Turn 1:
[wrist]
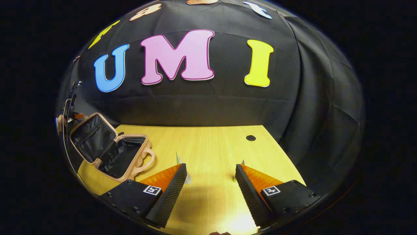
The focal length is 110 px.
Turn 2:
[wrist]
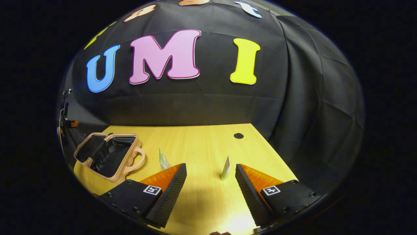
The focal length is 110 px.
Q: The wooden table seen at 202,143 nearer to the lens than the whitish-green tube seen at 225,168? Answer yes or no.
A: No.
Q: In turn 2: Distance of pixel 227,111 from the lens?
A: Roughly 0.595 m from the viewpoint.
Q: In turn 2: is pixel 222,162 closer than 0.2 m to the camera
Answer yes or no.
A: No.
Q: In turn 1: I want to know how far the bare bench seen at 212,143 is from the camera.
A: I'd estimate 0.500 m.
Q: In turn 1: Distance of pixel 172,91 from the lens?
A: Somewhere near 0.471 m.
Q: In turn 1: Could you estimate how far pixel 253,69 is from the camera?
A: Pixel 253,69 sits about 0.438 m away.
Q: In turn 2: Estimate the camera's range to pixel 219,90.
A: I'd say 0.517 m.
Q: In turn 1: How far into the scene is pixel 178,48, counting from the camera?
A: It's roughly 0.346 m from the lens.
